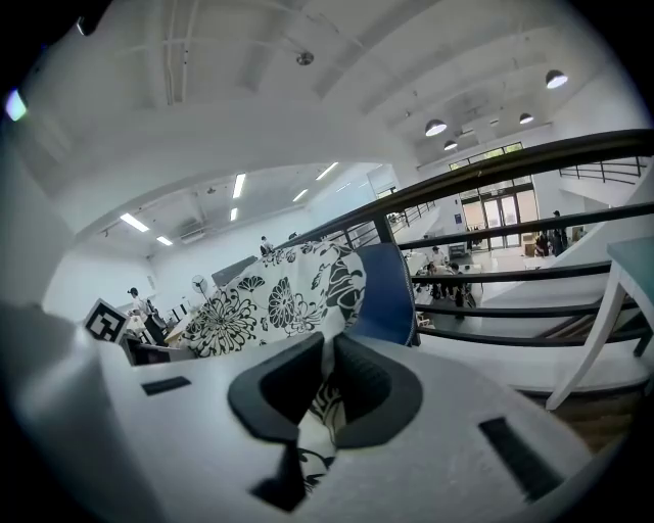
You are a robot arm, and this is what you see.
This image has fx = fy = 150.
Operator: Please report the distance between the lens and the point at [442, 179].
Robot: Maybe 17.1 inches.
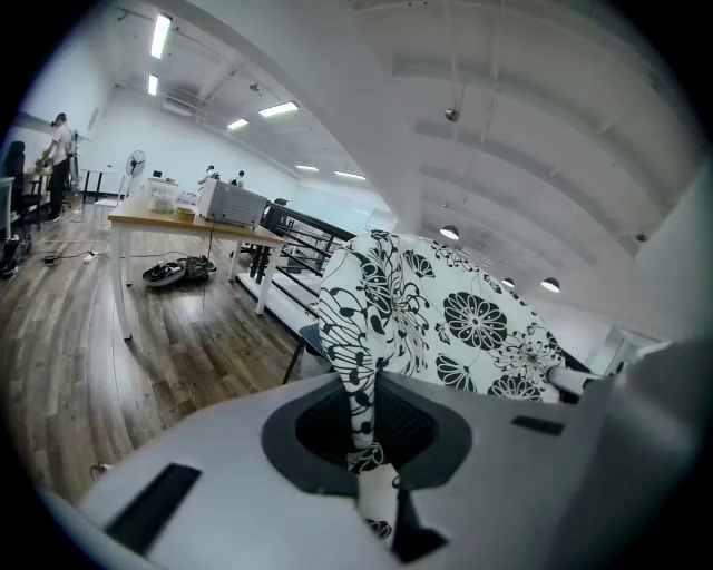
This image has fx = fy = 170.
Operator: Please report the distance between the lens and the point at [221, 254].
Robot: Maybe 87.4 inches.
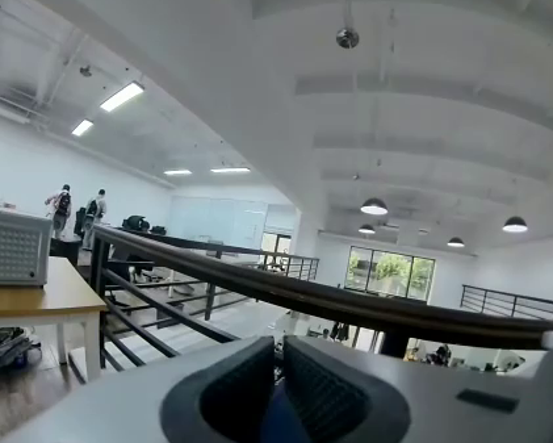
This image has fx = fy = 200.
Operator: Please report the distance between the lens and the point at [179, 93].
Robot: Maybe 55.7 inches.
